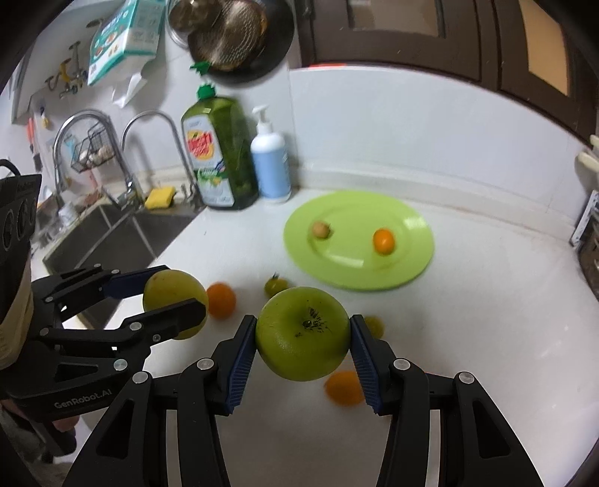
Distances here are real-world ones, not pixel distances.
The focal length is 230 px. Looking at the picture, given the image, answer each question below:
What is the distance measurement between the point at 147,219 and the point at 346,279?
58.1 centimetres

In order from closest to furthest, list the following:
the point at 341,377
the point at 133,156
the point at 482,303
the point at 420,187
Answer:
1. the point at 341,377
2. the point at 482,303
3. the point at 420,187
4. the point at 133,156

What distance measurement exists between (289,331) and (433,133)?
1.340ft

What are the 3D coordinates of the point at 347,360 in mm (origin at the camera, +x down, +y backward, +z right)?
(102, -211, 44)

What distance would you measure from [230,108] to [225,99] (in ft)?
0.081

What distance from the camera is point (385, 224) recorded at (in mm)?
350

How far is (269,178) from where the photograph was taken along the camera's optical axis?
0.390 m

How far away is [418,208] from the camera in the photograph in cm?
38.9

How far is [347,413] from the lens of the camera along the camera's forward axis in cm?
17.2

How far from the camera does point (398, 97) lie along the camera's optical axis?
29.6cm

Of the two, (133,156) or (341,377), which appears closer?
(341,377)

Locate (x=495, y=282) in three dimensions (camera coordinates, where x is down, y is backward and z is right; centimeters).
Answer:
(3.6, -24.9, 28.2)

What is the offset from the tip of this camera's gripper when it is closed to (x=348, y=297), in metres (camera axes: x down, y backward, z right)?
(0.011, -0.137, 0.053)

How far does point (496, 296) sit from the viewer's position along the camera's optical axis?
0.232 metres

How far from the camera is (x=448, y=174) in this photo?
0.356 meters

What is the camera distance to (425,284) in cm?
26.6

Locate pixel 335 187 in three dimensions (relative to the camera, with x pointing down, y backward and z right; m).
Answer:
(-0.142, -0.448, 0.066)

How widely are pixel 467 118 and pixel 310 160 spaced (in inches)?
12.66

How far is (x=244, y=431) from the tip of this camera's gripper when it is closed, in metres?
0.139

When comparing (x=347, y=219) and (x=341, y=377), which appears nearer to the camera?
(x=341, y=377)

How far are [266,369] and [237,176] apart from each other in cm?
31.8

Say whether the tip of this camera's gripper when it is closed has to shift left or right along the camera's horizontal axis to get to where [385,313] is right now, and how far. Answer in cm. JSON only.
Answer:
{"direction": "right", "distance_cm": 9.2}

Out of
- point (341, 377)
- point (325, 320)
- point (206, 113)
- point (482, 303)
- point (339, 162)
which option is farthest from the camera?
point (339, 162)

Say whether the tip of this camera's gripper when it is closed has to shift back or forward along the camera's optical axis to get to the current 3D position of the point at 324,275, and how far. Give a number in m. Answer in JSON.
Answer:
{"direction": "forward", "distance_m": 0.144}

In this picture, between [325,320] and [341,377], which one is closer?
[325,320]

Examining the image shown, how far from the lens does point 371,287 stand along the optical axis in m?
0.250

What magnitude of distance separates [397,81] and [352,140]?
0.144 m
